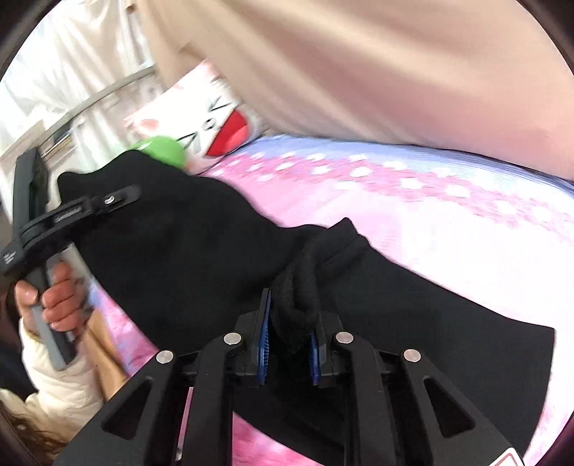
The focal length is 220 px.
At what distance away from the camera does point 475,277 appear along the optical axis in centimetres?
19.9

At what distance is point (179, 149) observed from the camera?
513 millimetres

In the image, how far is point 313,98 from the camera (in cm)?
45.7

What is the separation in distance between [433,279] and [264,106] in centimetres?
62.5

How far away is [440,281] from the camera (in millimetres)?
216

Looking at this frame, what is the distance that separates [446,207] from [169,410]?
40.2cm

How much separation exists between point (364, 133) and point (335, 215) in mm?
274

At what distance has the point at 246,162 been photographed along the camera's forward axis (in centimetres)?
61.8

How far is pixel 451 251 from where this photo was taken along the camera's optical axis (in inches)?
9.43

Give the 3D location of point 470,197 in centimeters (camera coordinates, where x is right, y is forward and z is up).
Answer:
(32.5, 28.9, 7.2)

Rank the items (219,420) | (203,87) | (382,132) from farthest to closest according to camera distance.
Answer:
(203,87) > (382,132) > (219,420)

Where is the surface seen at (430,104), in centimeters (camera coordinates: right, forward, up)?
(25.6, 28.1, 23.9)

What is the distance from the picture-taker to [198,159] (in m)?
0.63

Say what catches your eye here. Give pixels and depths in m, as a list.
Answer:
- pink rose-print sheet [448, 215]: 0.281 m

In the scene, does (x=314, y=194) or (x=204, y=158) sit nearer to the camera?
(x=314, y=194)

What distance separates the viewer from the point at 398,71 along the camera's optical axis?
0.26 m

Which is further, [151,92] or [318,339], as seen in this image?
[151,92]

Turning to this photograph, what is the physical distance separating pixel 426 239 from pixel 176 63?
908mm
